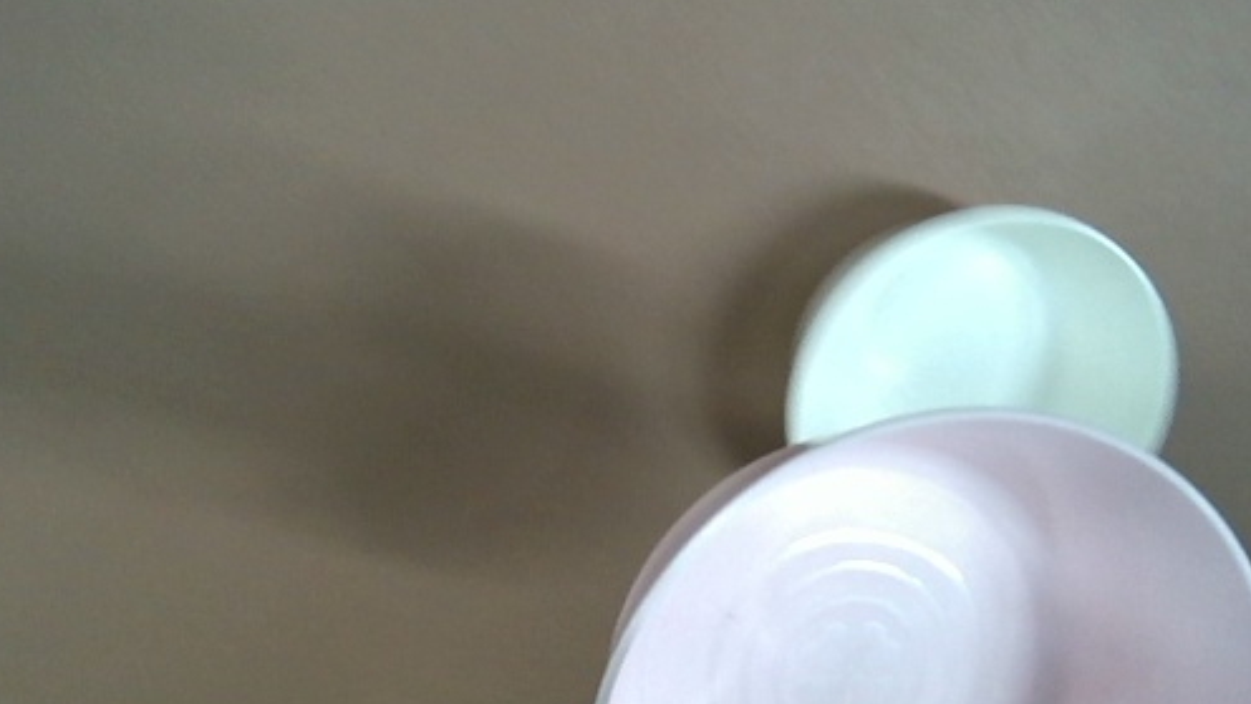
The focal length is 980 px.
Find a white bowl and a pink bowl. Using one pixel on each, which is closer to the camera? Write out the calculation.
White bowl: at (982, 321), depth ≈ 30.9 cm
Pink bowl: at (982, 695), depth ≈ 19.3 cm
Depths: 19.3 < 30.9
Closer to the camera: pink bowl
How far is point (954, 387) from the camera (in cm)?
31.6
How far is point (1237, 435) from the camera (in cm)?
34.7
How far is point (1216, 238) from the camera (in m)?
0.32
